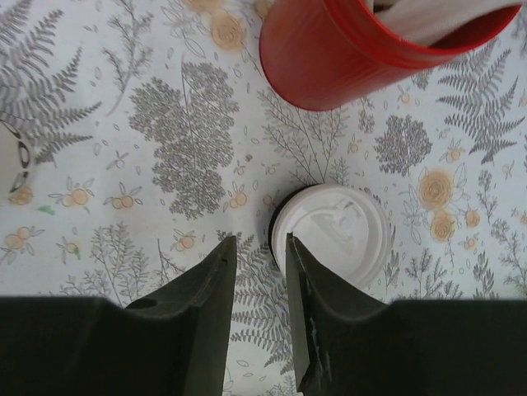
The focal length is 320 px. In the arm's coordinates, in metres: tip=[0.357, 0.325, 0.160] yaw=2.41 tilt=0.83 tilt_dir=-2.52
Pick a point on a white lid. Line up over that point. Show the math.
White lid: at (333, 235)
Where the gripper would land: (227, 213)
Error right in the picture ≈ 0.083 m
Error up in the picture ≈ -0.017 m
Picture right, in the arm's axes = (cos(yaw), sin(yaw)) = (cos(2.41), sin(2.41)) = (-0.744, 0.668)
Picture up, in the arm's axes = (-sin(yaw), cos(yaw)) = (-0.668, -0.744)
Move = error right × picture right + error up × picture up = 0.083 × (-0.744, 0.668) + (-0.017) × (-0.668, -0.744) = (-0.050, 0.068) m
Goal = tip + move = (0.357, 0.325) + (-0.050, 0.068) = (0.307, 0.393) m
Distance to move = √((-0.050)² + 0.068²) = 0.084 m
Lined up already (within 0.02 m)? 0.084 ≥ 0.02, so no
